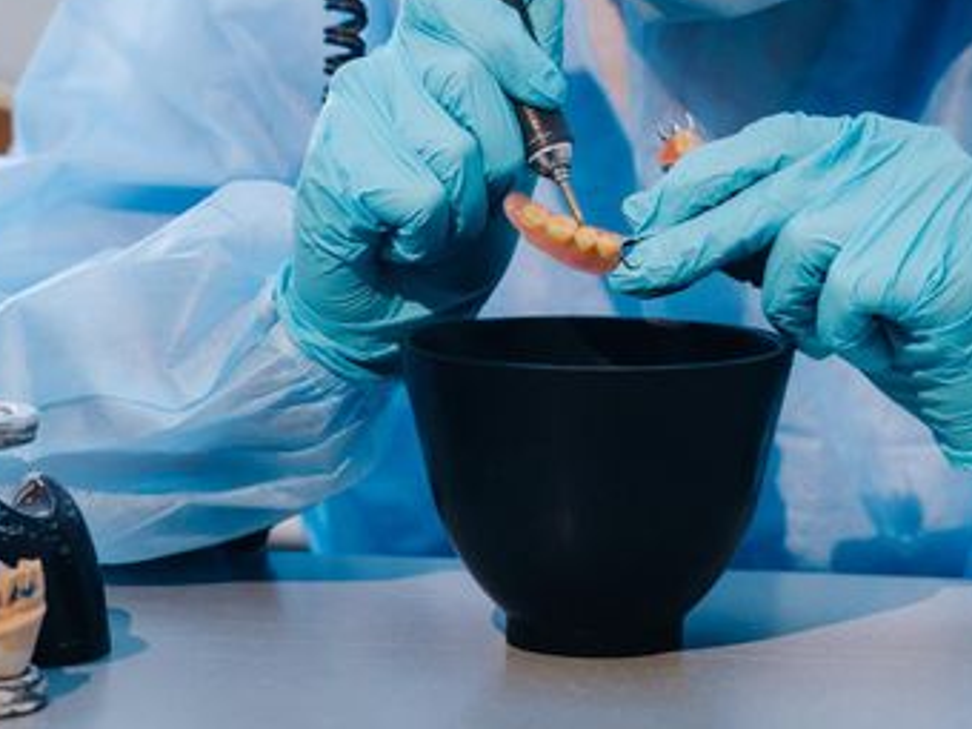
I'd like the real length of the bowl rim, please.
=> 12.7 cm
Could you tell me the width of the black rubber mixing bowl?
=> 11.0 cm
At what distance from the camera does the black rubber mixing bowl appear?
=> 118.7 cm
